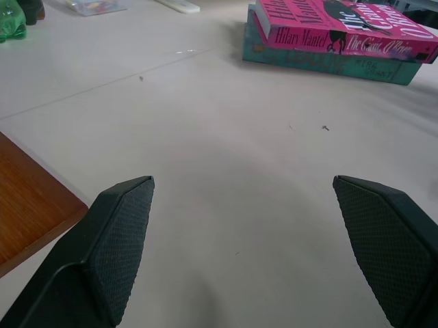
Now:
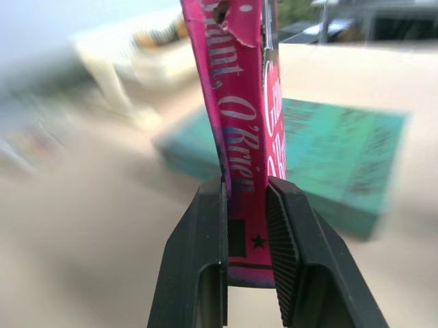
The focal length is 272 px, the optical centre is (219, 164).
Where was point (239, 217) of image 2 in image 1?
out of view
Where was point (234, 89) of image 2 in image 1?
moved
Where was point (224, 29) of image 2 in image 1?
out of view
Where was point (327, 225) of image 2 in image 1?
on the gripper
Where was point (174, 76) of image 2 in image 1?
out of view
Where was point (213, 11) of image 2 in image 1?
out of view
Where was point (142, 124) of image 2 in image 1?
out of view
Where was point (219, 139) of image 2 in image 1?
moved
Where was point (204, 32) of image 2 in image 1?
out of view
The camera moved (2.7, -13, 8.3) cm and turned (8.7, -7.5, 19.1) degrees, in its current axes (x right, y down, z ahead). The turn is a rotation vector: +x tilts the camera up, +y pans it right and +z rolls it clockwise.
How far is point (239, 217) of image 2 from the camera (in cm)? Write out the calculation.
Match in image 1: out of view, so can't triangulate
Estimated depth ≈ 9.6 cm
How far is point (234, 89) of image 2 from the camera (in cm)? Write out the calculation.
Match in image 1: it moved, so can't triangulate
Estimated depth ≈ 7.6 cm
